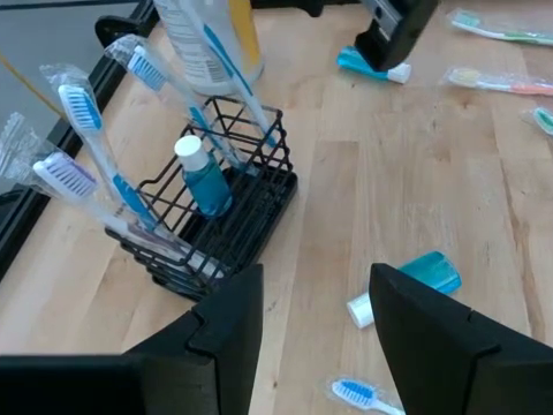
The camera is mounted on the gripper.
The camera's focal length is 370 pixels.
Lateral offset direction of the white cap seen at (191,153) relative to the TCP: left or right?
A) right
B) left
B
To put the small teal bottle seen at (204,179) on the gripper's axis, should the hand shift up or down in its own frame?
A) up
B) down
B
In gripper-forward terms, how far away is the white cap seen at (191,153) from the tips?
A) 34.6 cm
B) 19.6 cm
B
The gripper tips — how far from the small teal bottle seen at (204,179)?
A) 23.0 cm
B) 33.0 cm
A
